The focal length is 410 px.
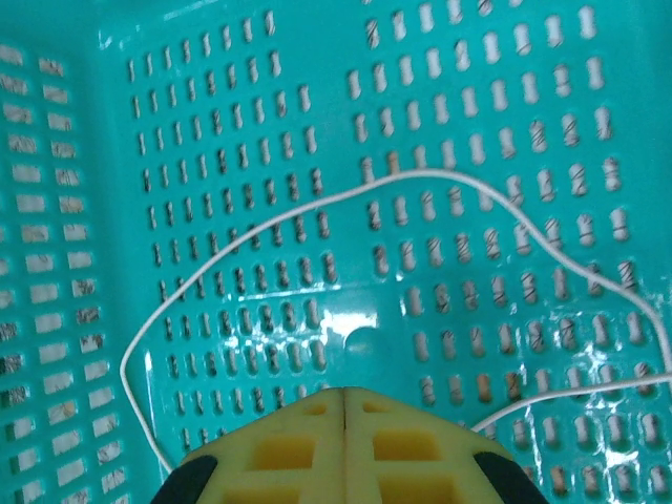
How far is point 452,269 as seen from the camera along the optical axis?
0.435 ft

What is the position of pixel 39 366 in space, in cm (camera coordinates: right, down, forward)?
(-10.4, 4.0, 14.1)

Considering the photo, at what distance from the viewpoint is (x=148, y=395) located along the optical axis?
0.546 feet

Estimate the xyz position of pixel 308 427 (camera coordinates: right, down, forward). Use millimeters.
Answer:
(-6, 31, 73)

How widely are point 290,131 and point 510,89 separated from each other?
2.90 inches

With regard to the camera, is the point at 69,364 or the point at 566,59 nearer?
the point at 566,59

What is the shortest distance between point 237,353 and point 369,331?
52 millimetres

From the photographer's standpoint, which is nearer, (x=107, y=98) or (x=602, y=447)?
(x=602, y=447)

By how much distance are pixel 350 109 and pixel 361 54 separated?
0.062ft

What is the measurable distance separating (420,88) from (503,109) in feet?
0.09

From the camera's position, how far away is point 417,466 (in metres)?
0.06

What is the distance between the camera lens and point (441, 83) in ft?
0.43

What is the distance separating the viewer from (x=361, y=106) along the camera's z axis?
0.454 feet

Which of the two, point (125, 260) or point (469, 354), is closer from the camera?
point (469, 354)

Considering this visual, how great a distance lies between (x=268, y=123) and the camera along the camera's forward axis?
14.8 cm

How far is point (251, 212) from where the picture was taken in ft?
0.50

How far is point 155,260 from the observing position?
164 mm

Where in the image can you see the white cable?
[420, 175]
